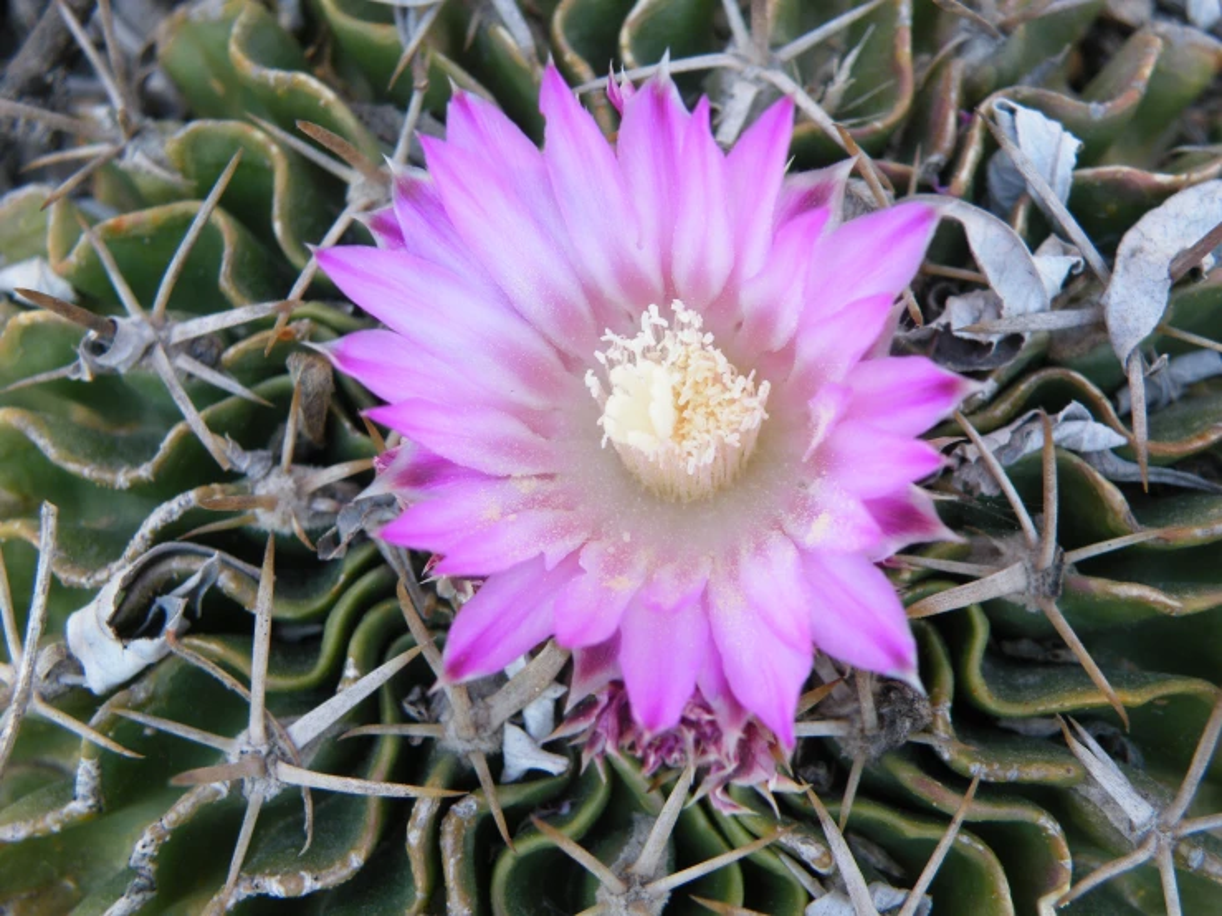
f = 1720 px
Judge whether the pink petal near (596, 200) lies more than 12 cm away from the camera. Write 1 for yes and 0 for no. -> 0
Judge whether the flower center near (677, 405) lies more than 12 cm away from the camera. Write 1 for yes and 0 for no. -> 0
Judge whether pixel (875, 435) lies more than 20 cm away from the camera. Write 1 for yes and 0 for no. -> 0
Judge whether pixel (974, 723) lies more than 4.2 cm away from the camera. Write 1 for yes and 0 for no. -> 1
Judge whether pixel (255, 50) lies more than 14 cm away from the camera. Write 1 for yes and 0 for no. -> 0
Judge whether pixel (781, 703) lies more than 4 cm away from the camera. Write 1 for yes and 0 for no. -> 1
